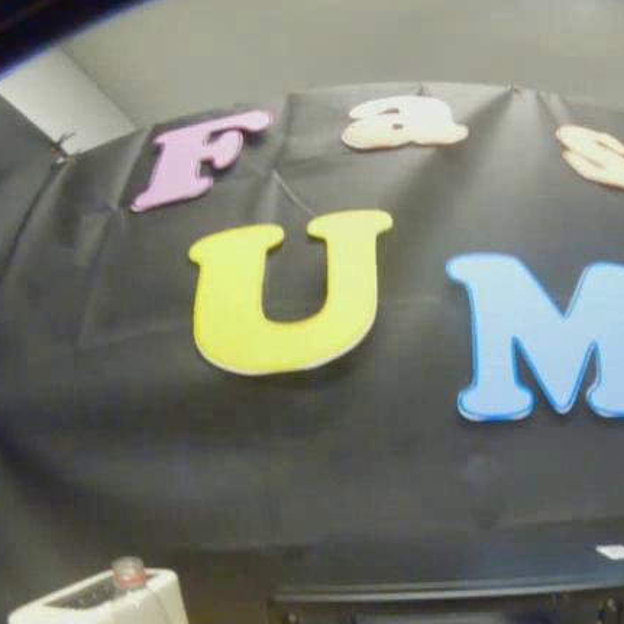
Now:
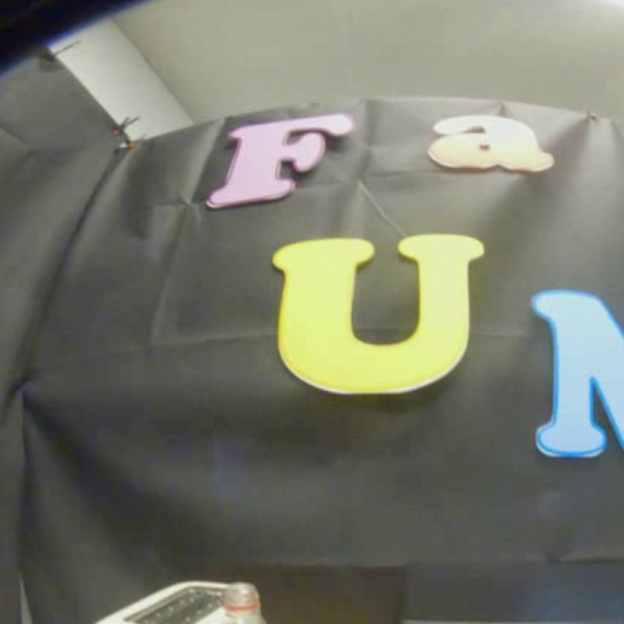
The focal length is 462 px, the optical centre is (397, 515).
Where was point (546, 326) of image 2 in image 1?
[461, 290]
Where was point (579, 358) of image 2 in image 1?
[499, 319]
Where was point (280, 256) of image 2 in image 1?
[195, 249]
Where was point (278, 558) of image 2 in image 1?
[207, 543]
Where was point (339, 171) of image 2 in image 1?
[256, 164]
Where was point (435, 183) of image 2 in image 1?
[347, 164]
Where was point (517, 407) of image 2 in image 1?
[437, 374]
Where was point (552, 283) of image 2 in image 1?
[466, 248]
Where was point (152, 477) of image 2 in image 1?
[86, 472]
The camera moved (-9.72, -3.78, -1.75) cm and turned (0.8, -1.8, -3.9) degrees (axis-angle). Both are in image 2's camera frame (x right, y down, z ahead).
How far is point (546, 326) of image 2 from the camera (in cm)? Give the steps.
Same point in image 1: (461, 290)
Lens distortion: too large to triangulate
Estimated depth ≈ 68.5 cm
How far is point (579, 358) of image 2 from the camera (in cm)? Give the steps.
Same point in image 1: (499, 319)
Lens distortion: too large to triangulate
Estimated depth ≈ 68.4 cm
